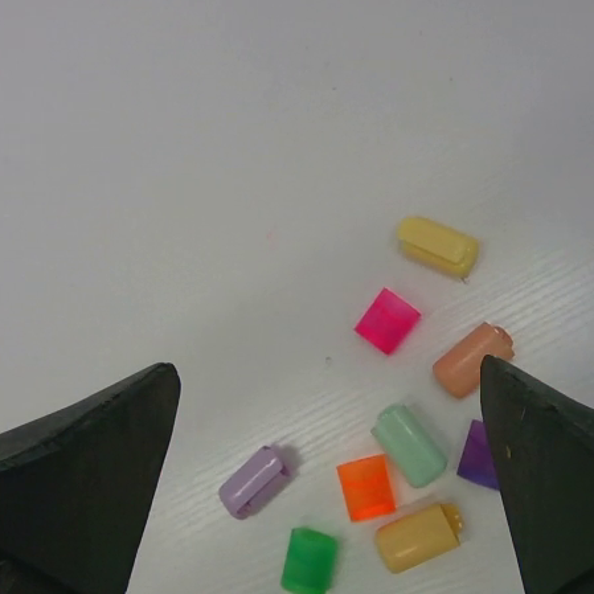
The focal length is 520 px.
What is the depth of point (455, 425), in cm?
28.4
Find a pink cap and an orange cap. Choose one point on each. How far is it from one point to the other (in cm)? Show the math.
Pink cap: at (390, 316), depth ≈ 29.4 cm
Orange cap: at (364, 478), depth ≈ 27.9 cm
Offset across the image ≈ 8.7 cm
Depth offset = 29.4 − 27.9 = 1.5 cm
Total distance = √(offset across the image² + depth offset²) = √(8.7² + 1.5²) = 8.8 cm
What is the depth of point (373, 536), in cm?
28.4
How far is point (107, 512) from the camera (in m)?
0.106
